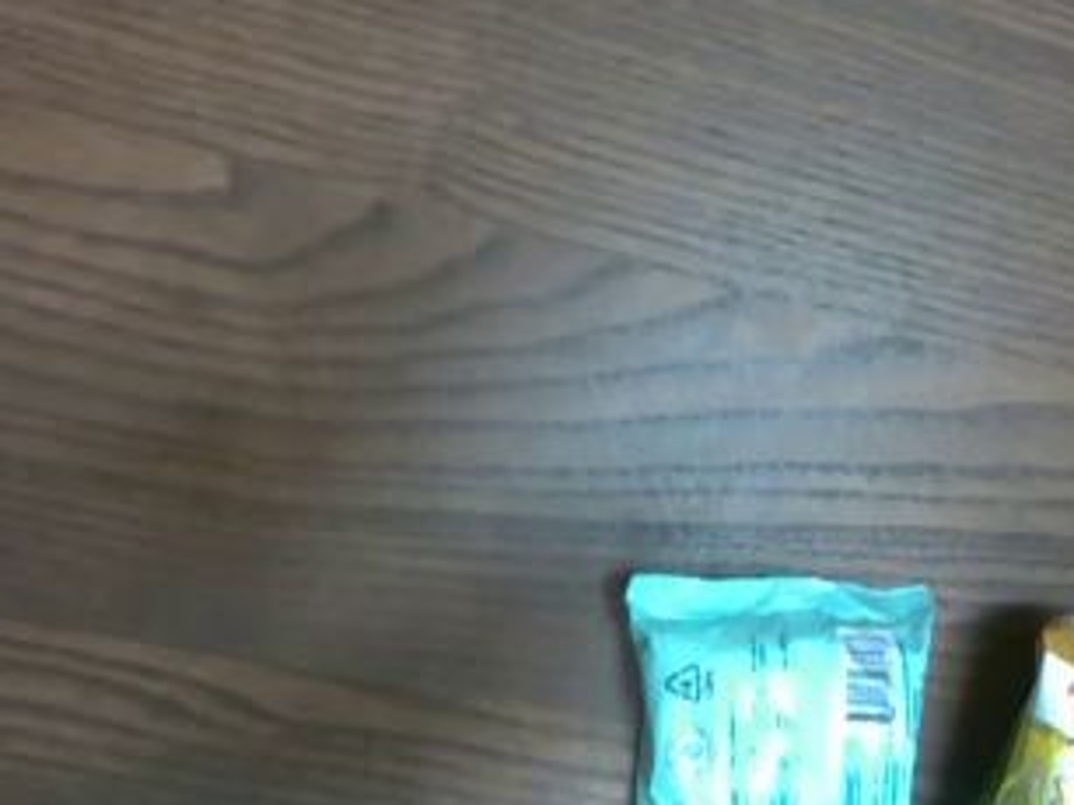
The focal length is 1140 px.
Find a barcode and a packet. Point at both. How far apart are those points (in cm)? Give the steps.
Barcode: at (876, 652), depth ≈ 29.6 cm
Packet: at (781, 659), depth ≈ 28.9 cm
Difference in the image plane ≈ 2.5 cm
Depth difference = 29.6 - 28.9 = 0.7 cm
Distance = sqrt(difference in the image plane^2 + depth difference^2) = sqrt(2.5^2 + 0.7^2) = 2.6 cm
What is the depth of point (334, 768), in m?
0.292
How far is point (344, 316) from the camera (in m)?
0.289
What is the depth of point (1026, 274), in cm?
32.3
